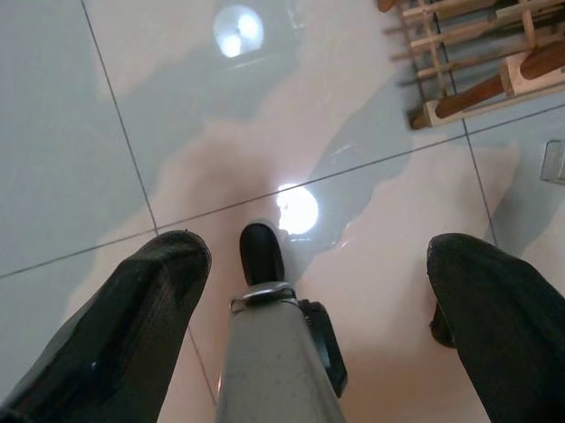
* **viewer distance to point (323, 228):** 68 centimetres
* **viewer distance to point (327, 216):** 68 centimetres
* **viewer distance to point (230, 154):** 67 centimetres
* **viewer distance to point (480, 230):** 68 centimetres
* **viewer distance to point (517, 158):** 66 centimetres
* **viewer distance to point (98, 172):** 67 centimetres
